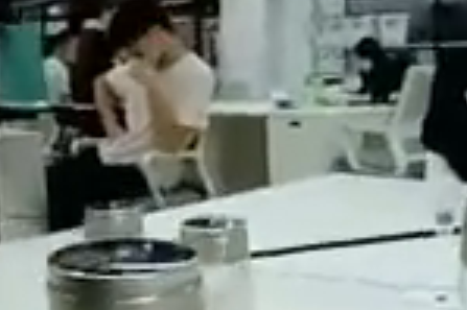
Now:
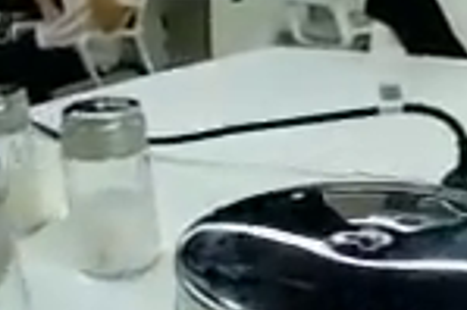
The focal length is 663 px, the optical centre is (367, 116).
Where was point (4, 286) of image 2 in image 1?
out of view
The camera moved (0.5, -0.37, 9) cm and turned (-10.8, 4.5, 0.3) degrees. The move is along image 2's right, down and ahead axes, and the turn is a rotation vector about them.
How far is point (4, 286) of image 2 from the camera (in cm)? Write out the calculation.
In image 1: out of view, so can't triangulate
Depth ~ 11.7 cm
